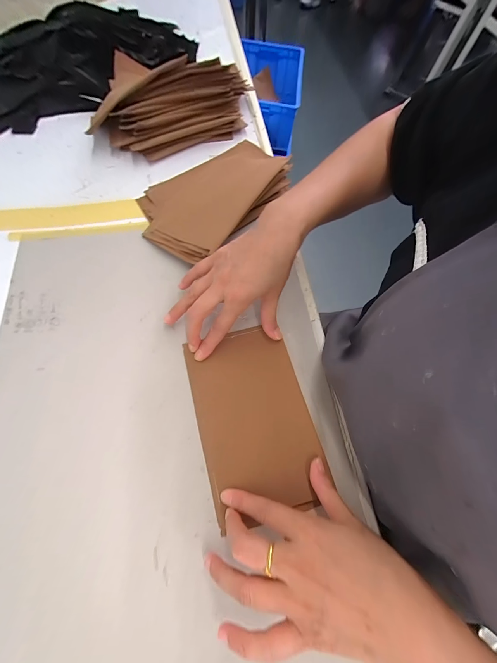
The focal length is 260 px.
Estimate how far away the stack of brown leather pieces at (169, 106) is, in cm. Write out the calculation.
Edge pixels: (93, 115), (244, 124)
Physical span ≈ 24.0 cm
Span in pixels = √((244 − 93)² + (124 − 115)²) = 151 px
Depth = focal length × physical span ÷ span in pixels = 260 × 24.0 ÷ 151 = 41.3 cm
